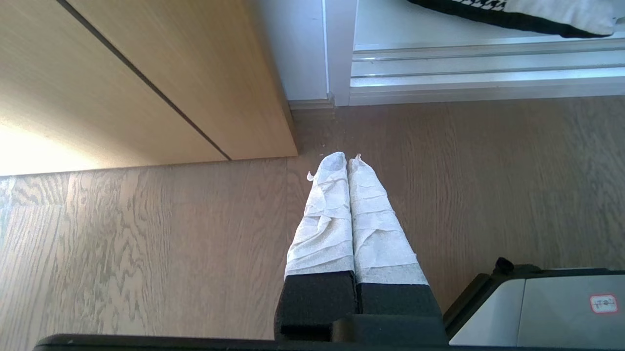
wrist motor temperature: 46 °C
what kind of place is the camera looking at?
It's looking down at an indoor wood-look floor beside a wooden cabinet or door panel.
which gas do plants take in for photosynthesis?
Plants take in carbon dioxide for photosynthesis.
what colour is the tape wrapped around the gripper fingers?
White
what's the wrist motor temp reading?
The wrist motor is at 46 °C.
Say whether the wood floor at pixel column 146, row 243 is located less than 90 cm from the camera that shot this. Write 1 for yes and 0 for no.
1
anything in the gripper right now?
No, nothing
